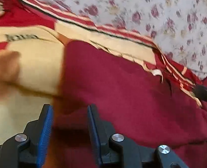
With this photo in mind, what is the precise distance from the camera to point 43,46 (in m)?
0.232

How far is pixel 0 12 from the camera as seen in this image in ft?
0.727

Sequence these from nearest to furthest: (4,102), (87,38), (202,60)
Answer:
(4,102) → (87,38) → (202,60)

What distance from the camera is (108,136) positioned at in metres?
0.087

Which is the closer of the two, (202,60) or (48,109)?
(48,109)

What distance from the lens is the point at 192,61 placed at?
460 millimetres

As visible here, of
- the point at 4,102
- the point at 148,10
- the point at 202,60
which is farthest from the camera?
the point at 202,60

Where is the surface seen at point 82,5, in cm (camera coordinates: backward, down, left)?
(-31.7, -17.7, 4.1)

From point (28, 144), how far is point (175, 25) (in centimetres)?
45.0

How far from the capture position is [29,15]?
268 millimetres

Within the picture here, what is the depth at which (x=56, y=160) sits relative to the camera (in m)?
0.139

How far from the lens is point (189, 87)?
44.7cm

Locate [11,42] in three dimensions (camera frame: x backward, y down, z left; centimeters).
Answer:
(-20.4, -6.5, 14.3)

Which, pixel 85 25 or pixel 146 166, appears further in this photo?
pixel 85 25

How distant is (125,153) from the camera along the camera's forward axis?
0.237 ft

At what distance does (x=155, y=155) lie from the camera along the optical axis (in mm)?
76

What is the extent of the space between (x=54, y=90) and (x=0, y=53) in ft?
0.324

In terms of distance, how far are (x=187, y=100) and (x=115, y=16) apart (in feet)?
0.914

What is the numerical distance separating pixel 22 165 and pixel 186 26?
50.2cm

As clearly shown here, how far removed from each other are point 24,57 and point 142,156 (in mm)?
194

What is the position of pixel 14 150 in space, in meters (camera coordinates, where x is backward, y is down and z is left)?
(-0.063, 0.036, 0.043)

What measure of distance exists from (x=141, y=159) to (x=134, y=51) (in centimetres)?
32.8

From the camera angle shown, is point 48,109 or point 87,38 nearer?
point 48,109
